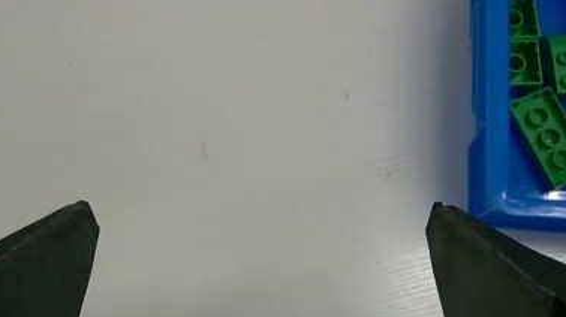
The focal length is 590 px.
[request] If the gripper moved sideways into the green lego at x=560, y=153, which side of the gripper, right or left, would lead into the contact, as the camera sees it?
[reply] Right.
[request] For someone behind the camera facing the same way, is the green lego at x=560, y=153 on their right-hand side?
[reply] Yes.
